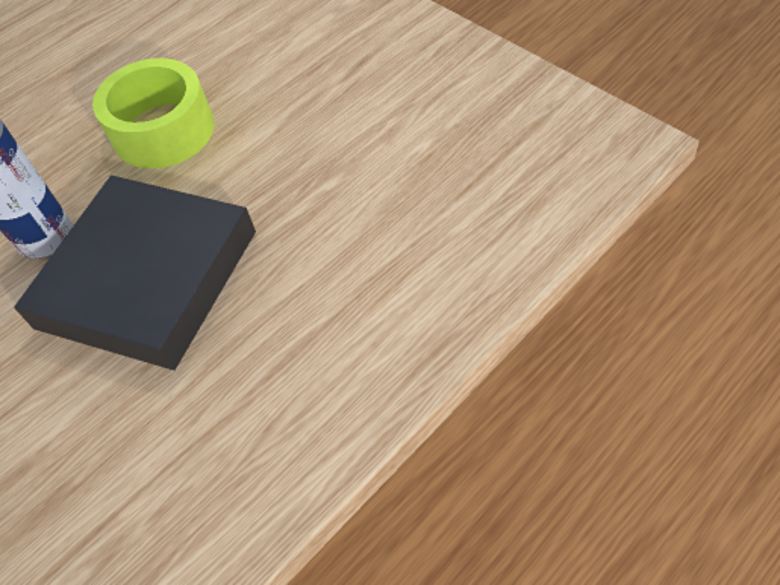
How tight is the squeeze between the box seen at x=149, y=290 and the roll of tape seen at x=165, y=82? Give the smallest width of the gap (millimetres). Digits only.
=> 41
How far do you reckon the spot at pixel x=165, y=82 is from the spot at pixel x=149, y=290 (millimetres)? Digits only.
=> 260
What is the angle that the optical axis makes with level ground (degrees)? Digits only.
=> 55
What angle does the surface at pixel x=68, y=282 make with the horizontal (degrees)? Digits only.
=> 0
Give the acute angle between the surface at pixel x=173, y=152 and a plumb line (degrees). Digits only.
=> 0
